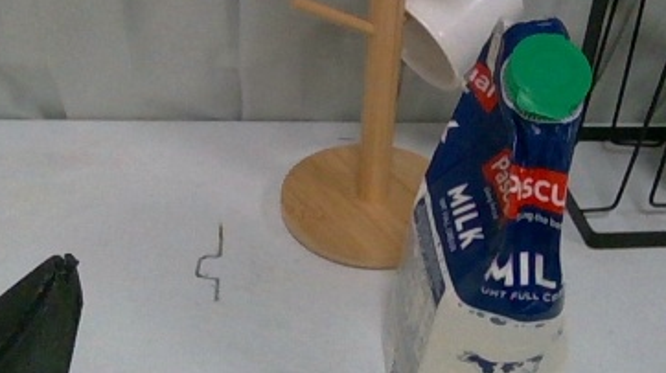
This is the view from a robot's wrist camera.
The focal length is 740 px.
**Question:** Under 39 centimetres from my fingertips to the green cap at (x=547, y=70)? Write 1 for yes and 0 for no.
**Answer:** 1

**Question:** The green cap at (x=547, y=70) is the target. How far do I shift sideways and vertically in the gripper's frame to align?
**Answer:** 7.9 centimetres right, then 4.9 centimetres down

